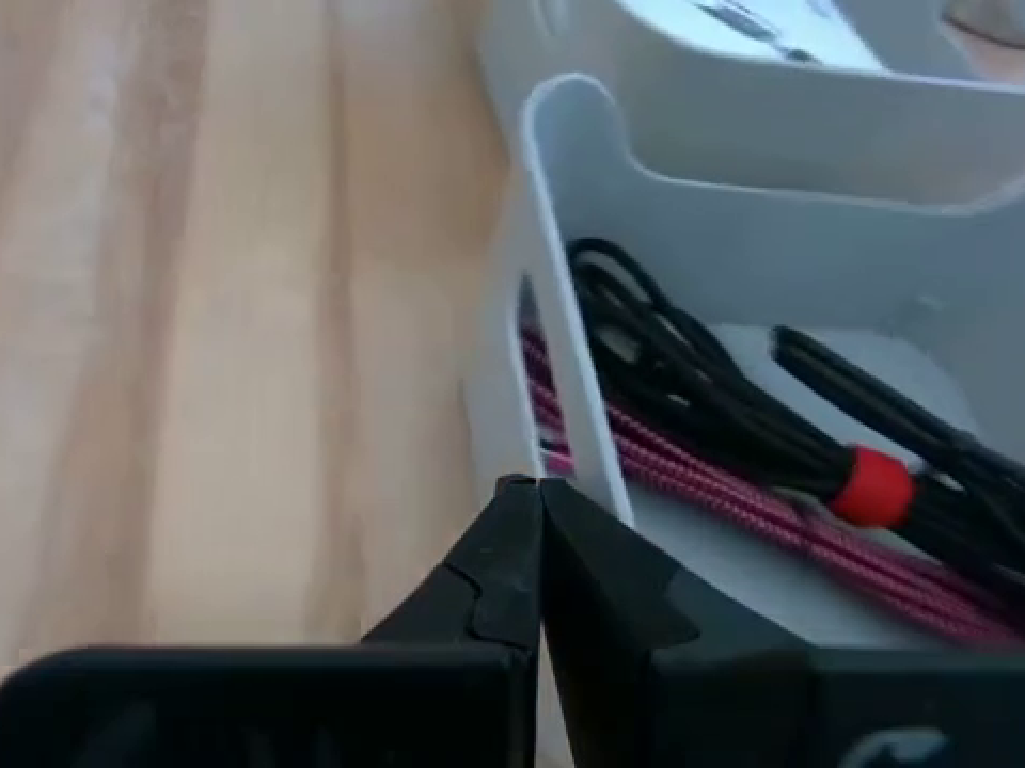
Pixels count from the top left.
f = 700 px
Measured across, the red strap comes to 0.016 meters.
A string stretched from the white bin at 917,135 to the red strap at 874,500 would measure 0.104 meters.
